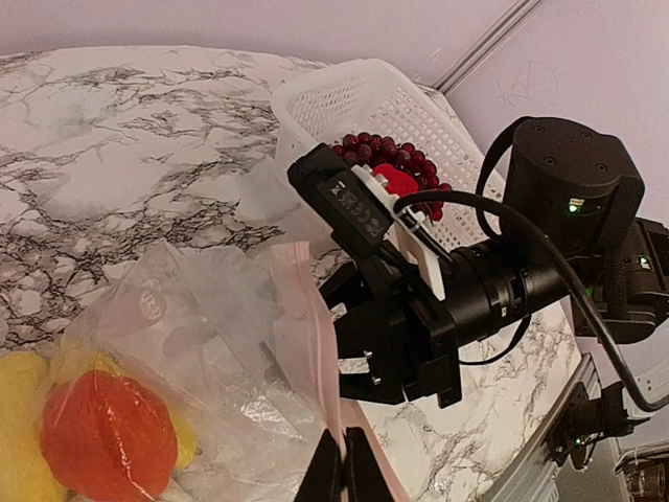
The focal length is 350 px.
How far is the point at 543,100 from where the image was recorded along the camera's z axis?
63.0 cm

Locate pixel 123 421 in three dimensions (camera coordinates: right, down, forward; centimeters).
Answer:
(-11.2, 8.4, 14.4)

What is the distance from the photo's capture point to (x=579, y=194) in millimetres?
130

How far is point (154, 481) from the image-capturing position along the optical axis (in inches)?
5.77

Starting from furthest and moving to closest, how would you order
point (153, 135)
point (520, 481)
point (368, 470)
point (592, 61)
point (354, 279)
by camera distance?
point (592, 61) → point (520, 481) → point (153, 135) → point (354, 279) → point (368, 470)

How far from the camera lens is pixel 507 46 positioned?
25.78 inches

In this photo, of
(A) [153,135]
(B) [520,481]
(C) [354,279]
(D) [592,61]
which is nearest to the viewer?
(C) [354,279]

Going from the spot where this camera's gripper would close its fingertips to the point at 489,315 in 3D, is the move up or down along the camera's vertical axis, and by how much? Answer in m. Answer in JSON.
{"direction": "up", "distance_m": 0.021}

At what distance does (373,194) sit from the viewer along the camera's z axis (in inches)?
6.01

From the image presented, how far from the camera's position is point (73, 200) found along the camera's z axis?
0.838 feet

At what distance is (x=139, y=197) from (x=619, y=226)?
0.372 m

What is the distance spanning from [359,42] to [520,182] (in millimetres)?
557

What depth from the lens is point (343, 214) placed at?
153 millimetres

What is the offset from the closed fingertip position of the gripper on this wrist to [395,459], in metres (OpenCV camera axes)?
(0.054, 0.149, 0.218)

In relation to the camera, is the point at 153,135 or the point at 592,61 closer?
the point at 153,135

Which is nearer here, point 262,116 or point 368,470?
point 368,470

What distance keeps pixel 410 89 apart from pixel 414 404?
406 mm

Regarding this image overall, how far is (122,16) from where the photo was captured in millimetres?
328

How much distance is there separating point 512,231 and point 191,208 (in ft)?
0.916

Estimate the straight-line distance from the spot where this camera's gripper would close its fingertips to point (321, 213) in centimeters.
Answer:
9.5

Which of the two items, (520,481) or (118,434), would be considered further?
(520,481)

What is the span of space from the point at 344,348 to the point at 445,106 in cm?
74.1

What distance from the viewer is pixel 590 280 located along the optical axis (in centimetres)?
17.7

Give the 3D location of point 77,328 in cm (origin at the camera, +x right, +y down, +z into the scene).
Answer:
(-20.4, 5.5, 21.7)

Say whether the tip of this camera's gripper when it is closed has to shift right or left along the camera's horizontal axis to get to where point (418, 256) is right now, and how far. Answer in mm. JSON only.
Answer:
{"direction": "right", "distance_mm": 38}

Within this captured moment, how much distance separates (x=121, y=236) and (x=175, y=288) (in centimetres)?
6.8

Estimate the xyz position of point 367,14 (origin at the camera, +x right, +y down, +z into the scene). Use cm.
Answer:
(4.6, -42.4, 51.3)
